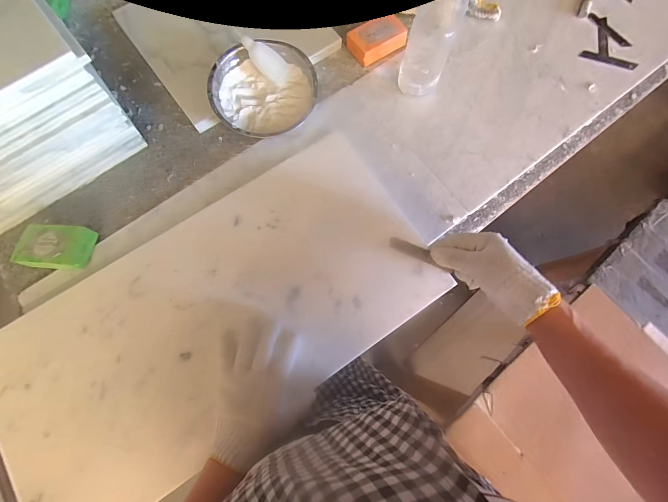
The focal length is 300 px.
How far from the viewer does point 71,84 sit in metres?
0.38

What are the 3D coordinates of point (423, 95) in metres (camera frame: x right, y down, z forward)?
(0.151, -0.264, 0.513)

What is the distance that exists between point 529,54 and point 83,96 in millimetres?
711

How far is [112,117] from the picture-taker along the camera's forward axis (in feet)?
1.43

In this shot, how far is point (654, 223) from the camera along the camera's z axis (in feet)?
1.97

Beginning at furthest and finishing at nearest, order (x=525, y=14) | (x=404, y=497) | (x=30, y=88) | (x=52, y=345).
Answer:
1. (x=525, y=14)
2. (x=52, y=345)
3. (x=30, y=88)
4. (x=404, y=497)

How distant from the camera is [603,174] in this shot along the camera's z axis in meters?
1.31

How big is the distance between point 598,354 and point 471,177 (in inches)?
11.55

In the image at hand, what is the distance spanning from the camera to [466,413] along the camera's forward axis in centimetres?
52.2

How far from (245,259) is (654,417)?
456 mm

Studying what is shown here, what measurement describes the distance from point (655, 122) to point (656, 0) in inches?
45.32

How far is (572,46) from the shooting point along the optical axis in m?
0.54

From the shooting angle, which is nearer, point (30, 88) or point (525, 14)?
point (30, 88)

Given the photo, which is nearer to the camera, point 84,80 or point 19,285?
point 84,80

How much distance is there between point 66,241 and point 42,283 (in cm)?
7.1

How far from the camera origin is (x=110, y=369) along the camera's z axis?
1.312 ft

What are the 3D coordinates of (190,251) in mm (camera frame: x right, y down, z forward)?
(-210, 0, 443)

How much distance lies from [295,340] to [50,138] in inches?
16.83

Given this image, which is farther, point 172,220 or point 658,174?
point 658,174

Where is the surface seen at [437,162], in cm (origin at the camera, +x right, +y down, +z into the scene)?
(16.5, -14.1, 48.5)

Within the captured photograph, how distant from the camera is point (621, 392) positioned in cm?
27.3

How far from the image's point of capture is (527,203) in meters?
1.42

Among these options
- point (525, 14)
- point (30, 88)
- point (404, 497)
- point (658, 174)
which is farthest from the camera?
point (658, 174)
